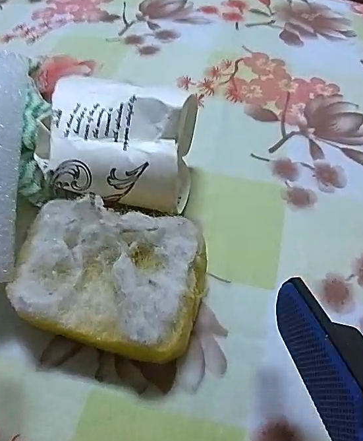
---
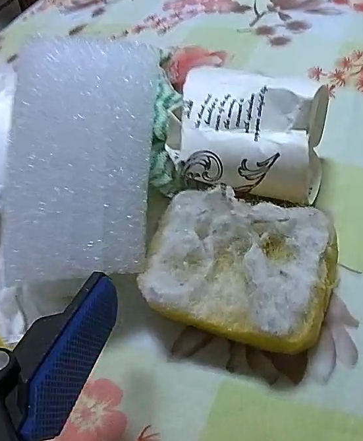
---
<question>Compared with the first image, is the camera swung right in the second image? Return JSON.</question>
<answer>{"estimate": "no"}</answer>
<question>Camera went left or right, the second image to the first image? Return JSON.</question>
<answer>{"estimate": "right"}</answer>
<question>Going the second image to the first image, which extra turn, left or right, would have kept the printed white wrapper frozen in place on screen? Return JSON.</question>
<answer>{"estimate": "left"}</answer>
